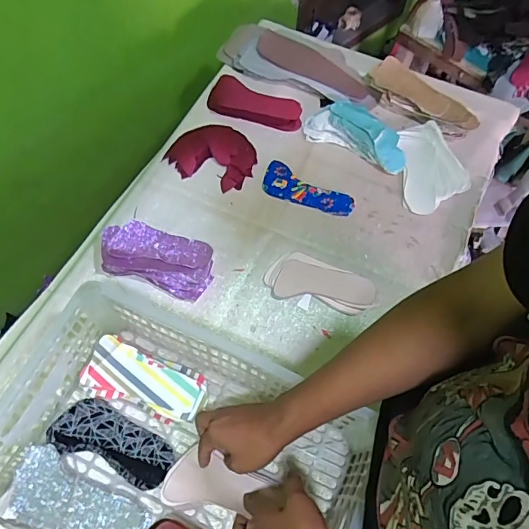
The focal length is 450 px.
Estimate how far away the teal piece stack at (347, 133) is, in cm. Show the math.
Edge pixels: (303, 123), (405, 164)
Actual size ≈ 22.1 cm
Size in pixels = √((405 − 303)² + (164 − 123)²) = 110 px
Distance = focal length × actual size ÷ size in pixels = 450 × 22.1 ÷ 110 = 90.4 cm
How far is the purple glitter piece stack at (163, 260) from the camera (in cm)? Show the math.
Edge pixels: (101, 240), (212, 277)
Actual size ≈ 19.7 cm
Size in pixels = √((212 − 101)² + (277 − 240)²) = 117 px
Distance = focal length × actual size ÷ size in pixels = 450 × 19.7 ÷ 117 = 75.8 cm
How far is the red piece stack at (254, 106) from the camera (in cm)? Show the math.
Edge pixels: (211, 89), (301, 124)
Actual size ≈ 19.8 cm
Size in pixels = √((301 − 211)² + (124 − 89)²) = 97 px
Distance = focal length × actual size ÷ size in pixels = 450 × 19.8 ÷ 97 = 91.9 cm
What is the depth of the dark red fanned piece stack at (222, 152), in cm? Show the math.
Edge pixels: (170, 146), (252, 176)
Actual size ≈ 17.2 cm
Size in pixels = √((252 − 170)² + (176 − 146)²) = 87 px
Distance = focal length × actual size ÷ size in pixels = 450 × 17.2 ÷ 87 = 89.0 cm
